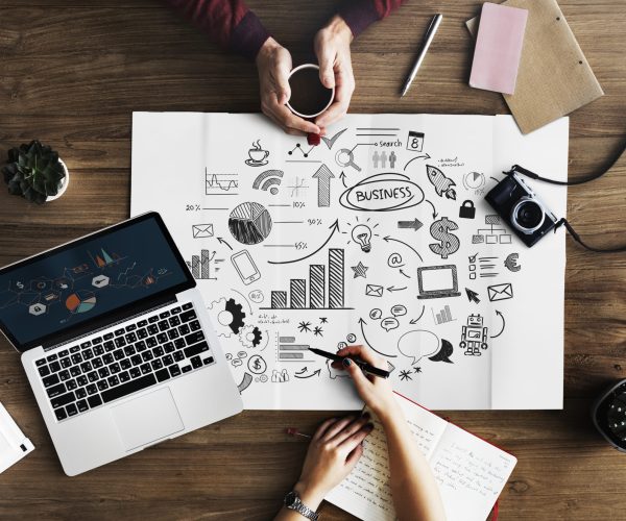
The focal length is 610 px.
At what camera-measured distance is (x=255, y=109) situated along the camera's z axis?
1.09 meters

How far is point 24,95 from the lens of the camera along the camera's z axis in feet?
3.59

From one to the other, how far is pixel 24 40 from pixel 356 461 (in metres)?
0.96

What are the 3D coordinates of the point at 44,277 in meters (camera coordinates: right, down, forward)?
(-0.47, 0.03, 1.06)

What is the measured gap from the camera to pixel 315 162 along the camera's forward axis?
1.09 m

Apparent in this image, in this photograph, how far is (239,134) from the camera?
1089mm

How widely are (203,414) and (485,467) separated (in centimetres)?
50

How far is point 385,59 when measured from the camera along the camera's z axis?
1093 millimetres

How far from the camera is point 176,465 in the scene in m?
1.09

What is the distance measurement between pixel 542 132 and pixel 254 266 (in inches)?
22.3

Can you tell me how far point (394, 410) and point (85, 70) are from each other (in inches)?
32.1

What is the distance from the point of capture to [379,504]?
1.07 m

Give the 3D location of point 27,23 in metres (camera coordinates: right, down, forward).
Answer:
(-0.51, -0.42, 1.09)

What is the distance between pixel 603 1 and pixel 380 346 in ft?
2.40

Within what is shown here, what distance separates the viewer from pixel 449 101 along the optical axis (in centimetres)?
109

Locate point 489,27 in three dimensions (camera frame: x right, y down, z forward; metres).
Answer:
(0.31, -0.41, 1.08)

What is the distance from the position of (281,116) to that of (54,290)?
1.62ft

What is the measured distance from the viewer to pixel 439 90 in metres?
1.09
